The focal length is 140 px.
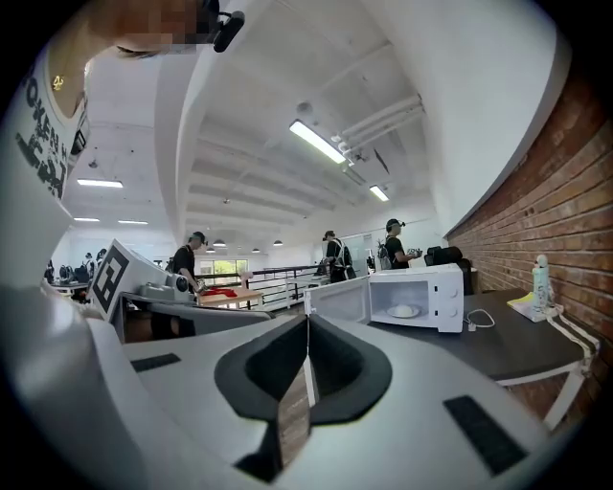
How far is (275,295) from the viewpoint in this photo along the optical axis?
13.362ft

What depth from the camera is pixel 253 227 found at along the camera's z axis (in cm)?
597.8

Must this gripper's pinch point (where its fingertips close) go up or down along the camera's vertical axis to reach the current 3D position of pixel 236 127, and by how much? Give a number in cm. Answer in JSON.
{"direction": "up", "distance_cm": 205.0}

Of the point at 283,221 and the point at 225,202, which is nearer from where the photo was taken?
the point at 225,202

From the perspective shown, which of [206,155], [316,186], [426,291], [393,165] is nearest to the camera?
[426,291]

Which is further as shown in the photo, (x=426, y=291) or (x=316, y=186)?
(x=316, y=186)

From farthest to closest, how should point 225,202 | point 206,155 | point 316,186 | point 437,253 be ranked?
point 316,186 → point 225,202 → point 206,155 → point 437,253

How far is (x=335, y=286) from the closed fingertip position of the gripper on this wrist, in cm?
51.1

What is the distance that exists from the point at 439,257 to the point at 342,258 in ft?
5.188

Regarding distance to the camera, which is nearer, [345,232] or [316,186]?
[316,186]

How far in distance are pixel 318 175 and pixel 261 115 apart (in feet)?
7.321

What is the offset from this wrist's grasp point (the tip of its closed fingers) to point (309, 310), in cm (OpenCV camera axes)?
(1.1, 20.3, 41.3)

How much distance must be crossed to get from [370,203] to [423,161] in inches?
102.95

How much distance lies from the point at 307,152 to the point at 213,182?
2666mm

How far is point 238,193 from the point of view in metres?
4.161

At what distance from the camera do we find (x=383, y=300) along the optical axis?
2.654ft

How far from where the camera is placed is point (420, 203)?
390.3 cm

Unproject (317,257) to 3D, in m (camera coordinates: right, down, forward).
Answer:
(0.330, 0.551, 5.372)

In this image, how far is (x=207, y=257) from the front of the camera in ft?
16.011

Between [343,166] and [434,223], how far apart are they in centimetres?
343.8

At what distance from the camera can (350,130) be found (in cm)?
166.8

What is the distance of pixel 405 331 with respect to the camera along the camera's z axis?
1.687 ft

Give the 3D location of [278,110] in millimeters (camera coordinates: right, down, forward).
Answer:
(-468, -2043, 1727)

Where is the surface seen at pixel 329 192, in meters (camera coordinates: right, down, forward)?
(0.695, -1.732, 4.764)

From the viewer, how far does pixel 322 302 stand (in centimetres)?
54.3

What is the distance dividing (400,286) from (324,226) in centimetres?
522.1

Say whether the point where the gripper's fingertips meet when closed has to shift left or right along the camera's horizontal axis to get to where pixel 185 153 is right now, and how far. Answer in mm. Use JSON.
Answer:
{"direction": "left", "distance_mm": 2177}
